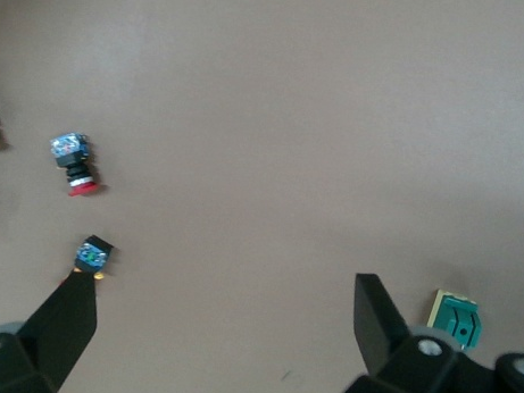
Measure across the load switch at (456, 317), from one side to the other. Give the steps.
Physical size ≈ 4.9 cm
Edges: (449, 333), (467, 298)
Apparent size = √((467 − 449)² + (333 − 298)²) = 39 px
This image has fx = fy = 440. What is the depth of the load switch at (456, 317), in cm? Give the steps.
Depth = focal length × physical size ÷ apparent size = 440 × 4.9 ÷ 39 = 55.3 cm
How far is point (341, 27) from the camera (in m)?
0.565
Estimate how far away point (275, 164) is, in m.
0.576
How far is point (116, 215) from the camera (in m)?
0.582
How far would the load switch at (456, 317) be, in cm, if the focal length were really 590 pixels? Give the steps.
Depth = focal length × physical size ÷ apparent size = 590 × 4.9 ÷ 39 = 74.1 cm
